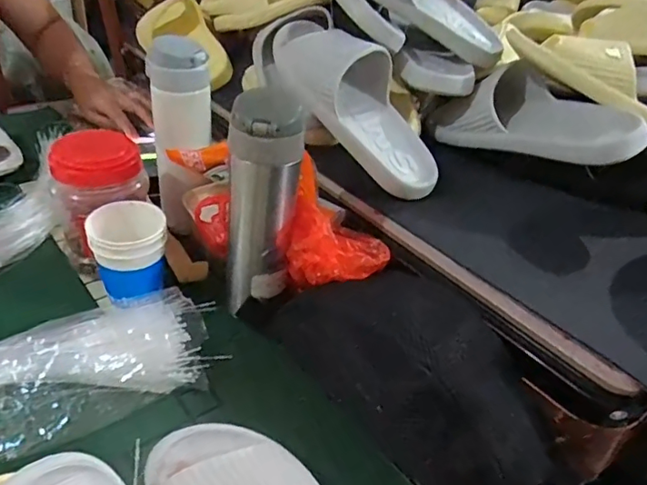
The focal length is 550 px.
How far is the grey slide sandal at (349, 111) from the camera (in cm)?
60.9
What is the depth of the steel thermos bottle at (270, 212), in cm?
50.9
